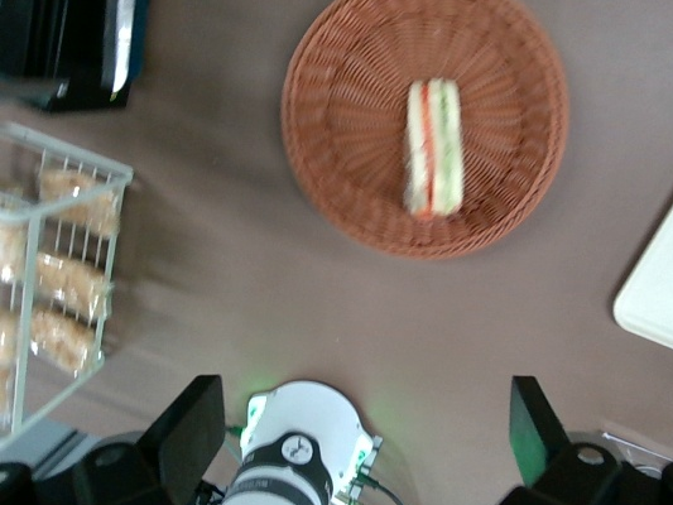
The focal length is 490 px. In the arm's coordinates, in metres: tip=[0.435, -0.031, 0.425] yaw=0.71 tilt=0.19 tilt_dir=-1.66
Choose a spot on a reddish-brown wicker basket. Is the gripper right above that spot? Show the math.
Reddish-brown wicker basket: pixel (410, 24)
Where the gripper would land: (439, 182)
Error right in the image ≈ -0.037 m
Error up in the image ≈ 0.148 m
Image right, in the arm's axes = (cos(yaw), sin(yaw)) = (cos(0.71), sin(0.71)) = (0.758, 0.652)
Image up, in the arm's axes = (-sin(yaw), cos(yaw)) = (-0.652, 0.758)
Move = error right × image right + error up × image up = -0.037 × (0.758, 0.652) + 0.148 × (-0.652, 0.758) = (-0.125, 0.088) m
Goal = tip + move = (0.435, -0.031) + (-0.125, 0.088) = (0.310, 0.057) m
Distance to move = √((-0.125)² + 0.088²) = 0.153 m
Lined up (within 0.02 m)? 0.153 ≥ 0.02, so no
